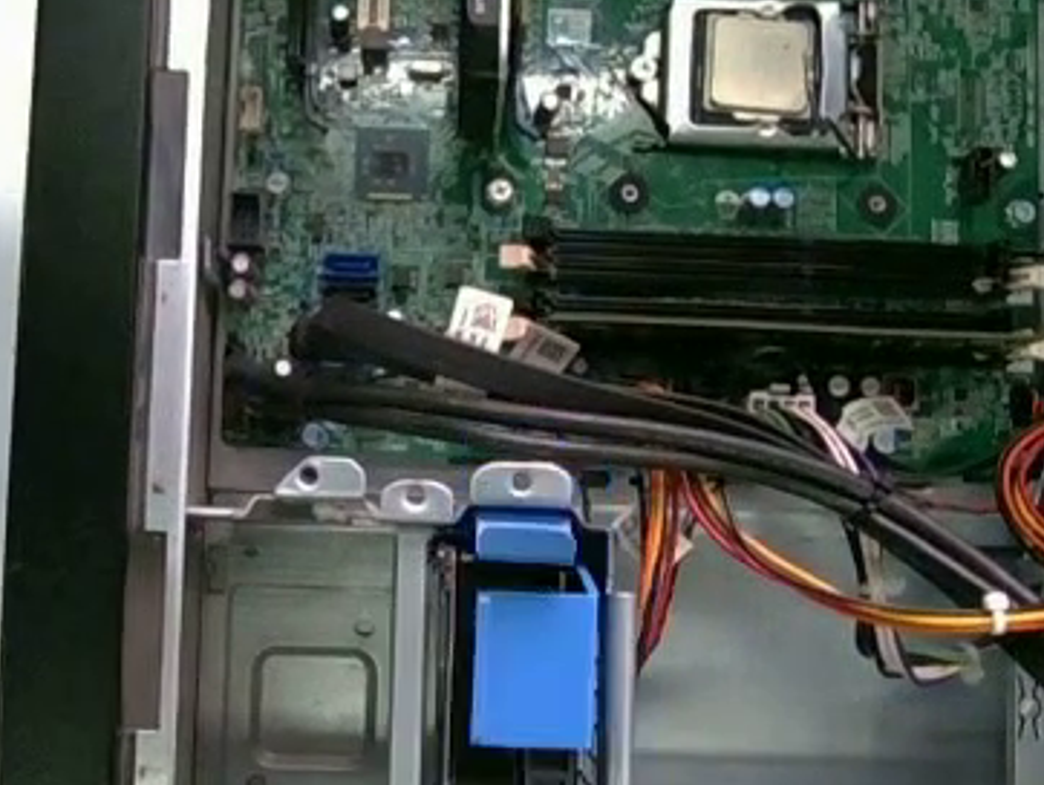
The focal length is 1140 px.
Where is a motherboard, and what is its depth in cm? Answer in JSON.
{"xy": [641, 59], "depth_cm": 34.3}
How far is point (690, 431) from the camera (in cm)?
27.1
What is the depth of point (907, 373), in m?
0.34
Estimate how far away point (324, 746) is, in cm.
34.4
